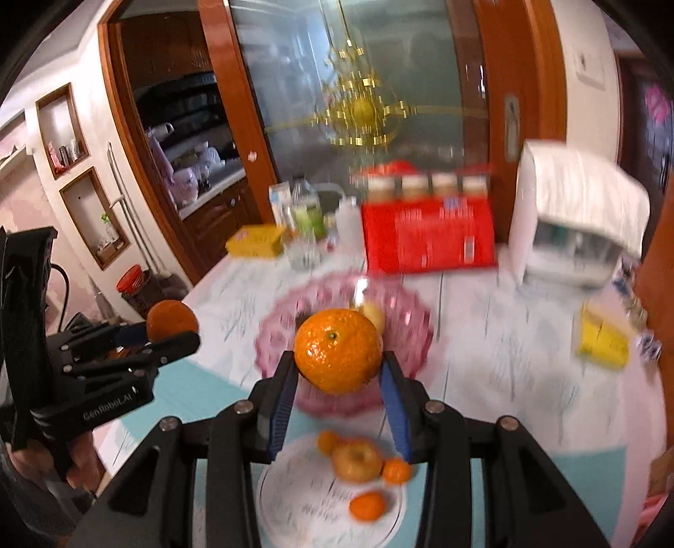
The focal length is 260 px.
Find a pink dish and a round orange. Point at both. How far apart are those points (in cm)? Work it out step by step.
Pink dish: at (408, 335), depth: about 38.6 cm
Round orange: at (338, 345), depth: about 10.0 cm
Gap in the image plane: about 12.0 cm
Depth gap = 38.6 - 10.0 = 28.6 cm
Straight-line distance = sqrt(gap in the image plane^2 + depth gap^2) = sqrt(12.0^2 + 28.6^2) = 31.0 cm
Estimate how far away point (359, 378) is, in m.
0.098
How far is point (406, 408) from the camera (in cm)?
7.3
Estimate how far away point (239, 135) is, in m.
0.640
